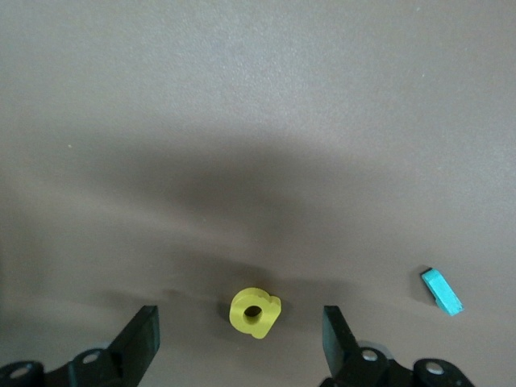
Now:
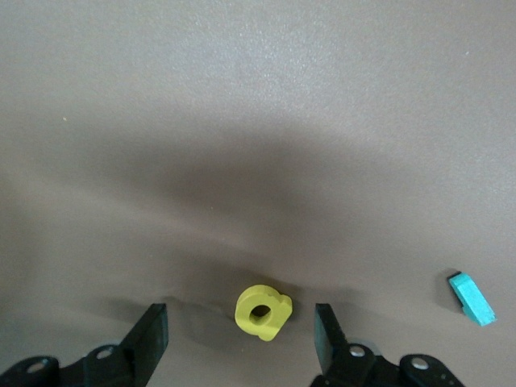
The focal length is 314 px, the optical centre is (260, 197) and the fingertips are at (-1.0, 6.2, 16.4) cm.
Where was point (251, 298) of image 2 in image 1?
[244, 300]
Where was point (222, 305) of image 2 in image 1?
[217, 301]
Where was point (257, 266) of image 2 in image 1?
[249, 264]
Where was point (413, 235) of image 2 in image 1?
[387, 237]
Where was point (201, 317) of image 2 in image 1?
[197, 312]
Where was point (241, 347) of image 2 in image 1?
[236, 344]
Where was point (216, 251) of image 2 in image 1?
[211, 253]
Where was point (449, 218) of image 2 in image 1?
[419, 221]
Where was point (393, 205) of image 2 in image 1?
[368, 210]
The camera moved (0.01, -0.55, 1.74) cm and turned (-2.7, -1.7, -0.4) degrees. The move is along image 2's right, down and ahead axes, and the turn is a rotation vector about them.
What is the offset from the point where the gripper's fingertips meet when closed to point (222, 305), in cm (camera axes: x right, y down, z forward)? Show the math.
In image 1: (217, 301)
Lens distortion: small
Corrected for the turn = (217, 301) rotated by (2.7, 1.7, 0.4) degrees = (226, 284)
Shift in y = 284 − 305 = -21 px
Pixels from centre = 284 − 197 = 87 px
Depth = (focal length × move down − pixels from centre × move ahead) / shift = (314 × (-0.55) − 87 × 1.74) / (-21) = (-172.7 − 151.38) / (-21) = -324.08 / (-21) = 15.4 cm
Right of the camera = (x − centre x) × depth / focal length = (222 − 260) × 15.4 / 314 = -1.9 cm
Down from the camera = (y − centre y) × depth / focal length = (305 − 197) × 15.4 / 314 = 5.3 cm
Offset = (right, down, depth) − fingertips = (-1.9, 5.3, 15.4) − (-1.0, 6.2, 16.4) = (-0.9, -0.9, -1.0) cm
Would closing now pinch that exact spot? yes
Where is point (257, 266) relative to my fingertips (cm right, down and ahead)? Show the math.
In image 1: (249, 264)
Lens distortion: small
Corrected for the turn = (249, 264) rotated by (2.7, 1.7, 0.4) degrees = (258, 249)
Shift in y = 249 − 266 = -17 px
Pixels from centre = 249 − 197 = 52 px
Depth = (focal length × move down − pixels from centre × move ahead) / shift = (314 × (-0.55) − 52 × 1.74) / (-17) = (-172.7 − 90.48) / (-17) = -263.18 / (-17) = 15.5 cm
Right of the camera = (x − centre x) × depth / focal length = (257 − 260) × 15.5 / 314 = -0.1 cm
Down from the camera = (y − centre y) × depth / focal length = (266 − 197) × 15.5 / 314 = 3.4 cm
Offset = (right, down, depth) − fingertips = (-0.1, 3.4, 15.5) − (-1.0, 6.2, 16.4) = (0.9, -2.8, -0.9) cm
Would closing now pinch that exact spot? no
